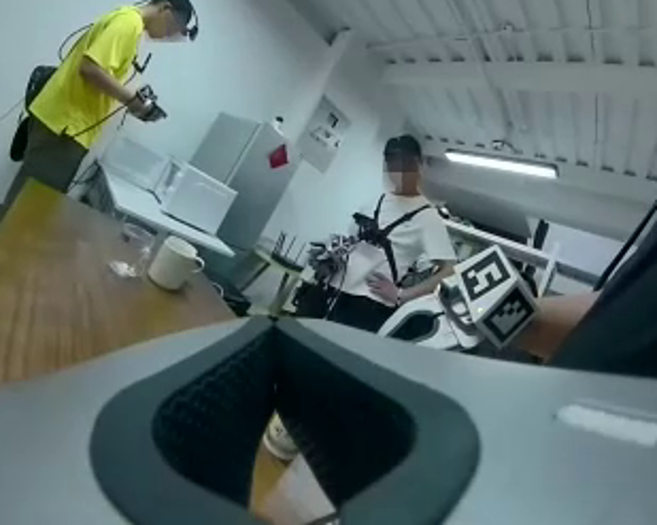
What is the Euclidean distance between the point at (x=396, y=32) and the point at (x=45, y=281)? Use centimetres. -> ~296.0 cm
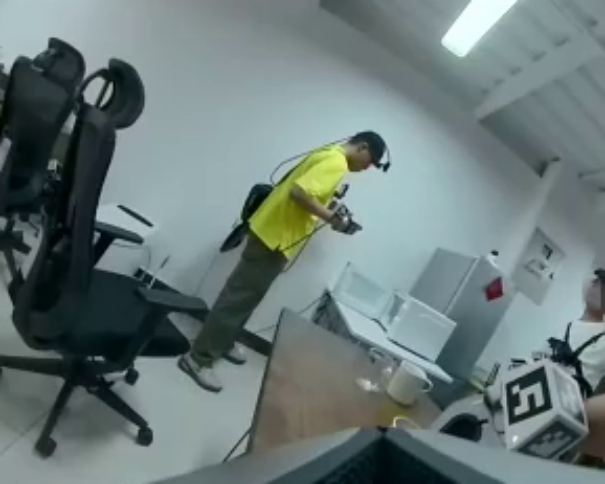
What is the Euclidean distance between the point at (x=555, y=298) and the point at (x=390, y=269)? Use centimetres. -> ~163.9 cm
